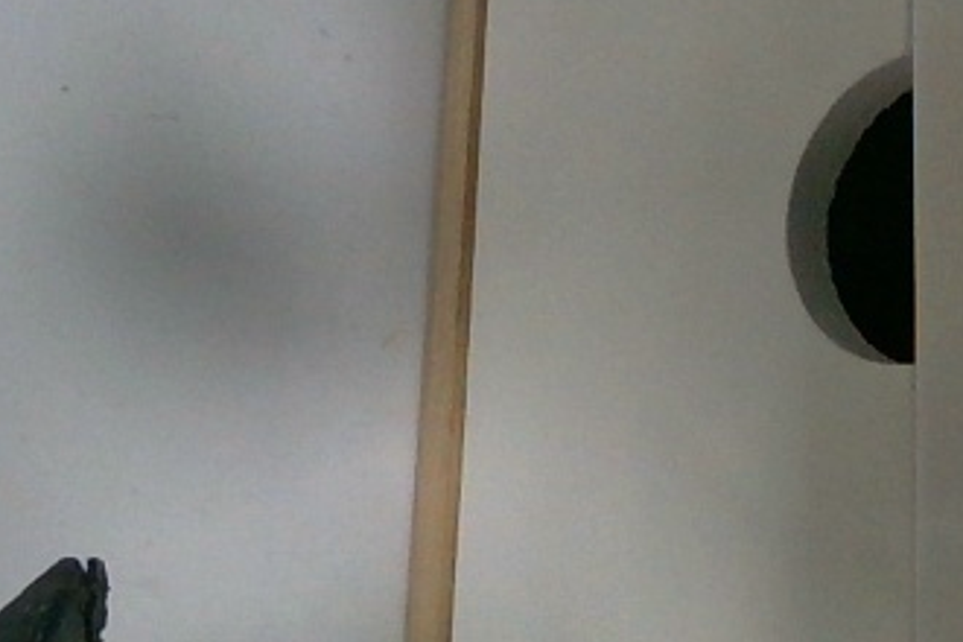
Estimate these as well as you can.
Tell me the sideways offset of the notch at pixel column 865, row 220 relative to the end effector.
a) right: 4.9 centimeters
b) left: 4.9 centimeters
a) right: 4.9 centimeters
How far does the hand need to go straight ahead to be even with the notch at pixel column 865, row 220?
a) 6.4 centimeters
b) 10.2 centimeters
a) 6.4 centimeters
